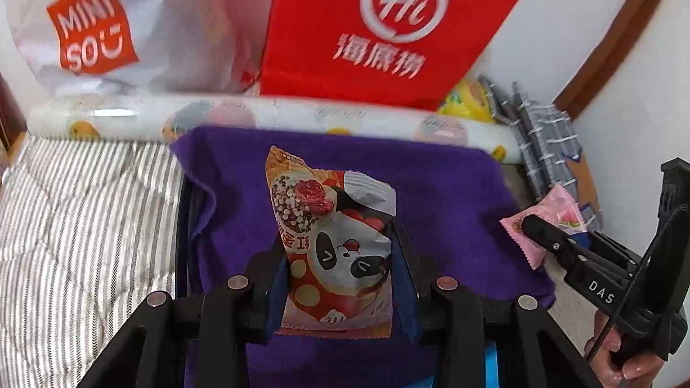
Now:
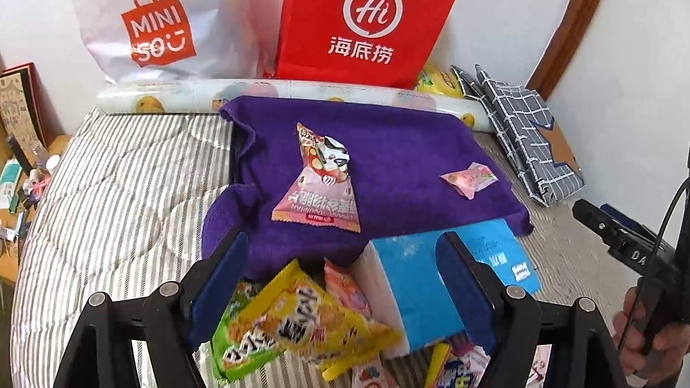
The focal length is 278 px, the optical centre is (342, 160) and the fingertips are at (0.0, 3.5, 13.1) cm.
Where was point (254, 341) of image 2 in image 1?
out of view
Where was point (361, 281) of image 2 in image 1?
out of view
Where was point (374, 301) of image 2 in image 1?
out of view
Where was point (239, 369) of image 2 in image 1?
out of view
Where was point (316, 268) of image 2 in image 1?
out of view
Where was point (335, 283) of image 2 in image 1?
out of view
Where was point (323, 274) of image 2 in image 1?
out of view
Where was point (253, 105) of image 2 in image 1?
[218, 143]
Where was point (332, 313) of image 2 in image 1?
out of view
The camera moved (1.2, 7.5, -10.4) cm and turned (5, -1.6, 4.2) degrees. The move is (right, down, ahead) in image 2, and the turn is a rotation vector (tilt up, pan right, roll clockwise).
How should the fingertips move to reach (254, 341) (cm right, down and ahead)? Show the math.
Match in image 1: out of view, so can't triangulate
Depth by eye ≈ 14.1 cm
Right of the camera ≈ -5.6 cm
Down from the camera ≈ 11.4 cm
Offset = (right, down, depth) - fingertips = (-5.6, 11.4, 14.1) - (0.0, 3.5, 13.1) = (-5.6, 7.9, 1.0) cm
Between the fingers? no
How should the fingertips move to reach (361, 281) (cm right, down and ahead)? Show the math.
Match in image 1: out of view, so can't triangulate
Depth by eye ≈ 20.1 cm
Right of the camera ≈ 1.5 cm
Down from the camera ≈ 9.5 cm
Offset = (right, down, depth) - fingertips = (1.5, 9.5, 20.1) - (0.0, 3.5, 13.1) = (1.5, 6.0, 7.0) cm
Between the fingers? no
